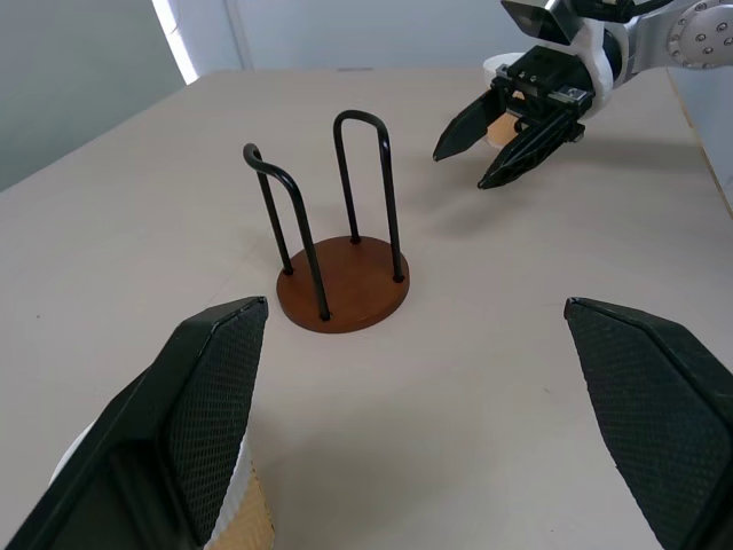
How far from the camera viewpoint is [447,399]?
26.2 centimetres

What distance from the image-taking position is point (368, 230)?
15.38 inches

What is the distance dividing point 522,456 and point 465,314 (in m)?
0.106

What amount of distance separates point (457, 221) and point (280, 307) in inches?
6.49

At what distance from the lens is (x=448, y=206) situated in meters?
0.402

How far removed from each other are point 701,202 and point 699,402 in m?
0.386

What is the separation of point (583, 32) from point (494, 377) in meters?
0.245

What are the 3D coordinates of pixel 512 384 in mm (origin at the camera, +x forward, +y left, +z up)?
(262, -85, -62)

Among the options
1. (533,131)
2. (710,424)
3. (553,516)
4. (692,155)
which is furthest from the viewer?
(692,155)

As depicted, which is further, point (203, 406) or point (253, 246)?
point (253, 246)

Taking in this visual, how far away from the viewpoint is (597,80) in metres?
0.323

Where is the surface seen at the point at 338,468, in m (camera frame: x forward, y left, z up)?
(0.240, 0.015, -0.102)

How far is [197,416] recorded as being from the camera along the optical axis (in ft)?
0.220

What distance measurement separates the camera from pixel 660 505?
0.070 meters

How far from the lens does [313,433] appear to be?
25.8cm

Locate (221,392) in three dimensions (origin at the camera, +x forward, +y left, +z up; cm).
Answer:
(7.6, 2.4, -1.9)

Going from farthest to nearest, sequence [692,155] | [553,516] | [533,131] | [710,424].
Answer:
[692,155]
[533,131]
[553,516]
[710,424]

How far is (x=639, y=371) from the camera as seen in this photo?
0.076 meters

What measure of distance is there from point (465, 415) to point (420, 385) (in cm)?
3.3

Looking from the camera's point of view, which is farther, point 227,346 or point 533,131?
point 533,131

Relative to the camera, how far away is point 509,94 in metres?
0.353

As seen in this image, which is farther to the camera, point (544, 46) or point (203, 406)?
point (544, 46)

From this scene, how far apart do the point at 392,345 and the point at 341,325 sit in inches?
1.47
